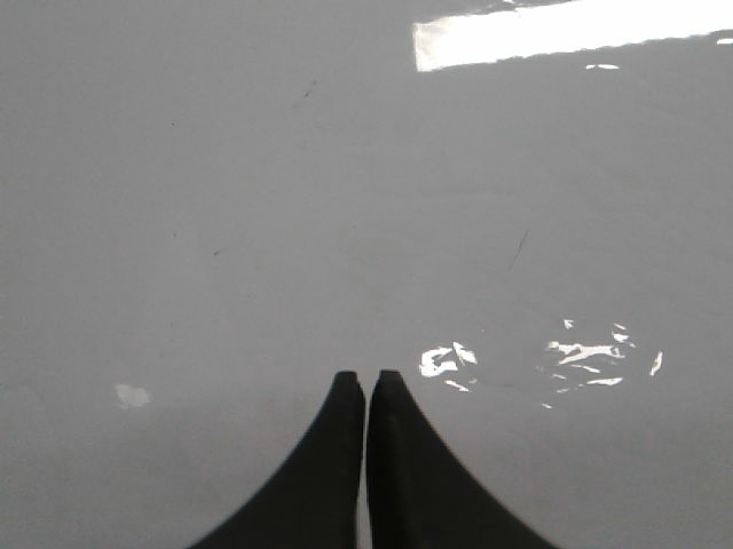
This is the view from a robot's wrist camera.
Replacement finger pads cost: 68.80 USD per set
> How far do you reckon pixel 203,388 is from pixel 306,304? Report lengths in centimetres. Round it. Write numbers in words.
Five centimetres
> Where along the depth axis is the faint short scratch @ 519,248, counting from the camera? Report lengths in centimetres. Round it. Write numbers in words.
Twenty centimetres
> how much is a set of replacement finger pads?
A set of replacement finger pads costs 68.80 USD.
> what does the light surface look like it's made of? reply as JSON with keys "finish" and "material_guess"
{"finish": "smooth and glossy", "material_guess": "laminate or plastic, not certain"}
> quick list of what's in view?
dark gripper fingers, grey surface with marks, bright reflections
> How far are the faint short scratch @ 519,248 and pixel 426,247 from each other? Report lengths in centimetres. Round it. Write numbers in words.
Three centimetres
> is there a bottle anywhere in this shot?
no, no bottle
> Can you tell how far the point @ 286,172 is from the camera? Report lengths in centimetres. Round it. Write numbers in words.
Twenty-one centimetres
